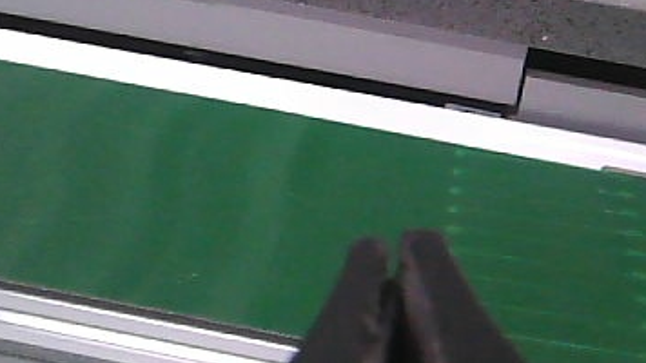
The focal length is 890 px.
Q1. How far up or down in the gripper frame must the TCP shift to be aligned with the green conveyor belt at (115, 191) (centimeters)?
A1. Move 9.8 centimeters down.

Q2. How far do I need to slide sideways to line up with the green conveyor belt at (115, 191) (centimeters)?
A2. I'd say 11.1 centimeters to the left.

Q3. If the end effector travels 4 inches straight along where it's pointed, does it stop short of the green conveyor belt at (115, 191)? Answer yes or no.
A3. Yes

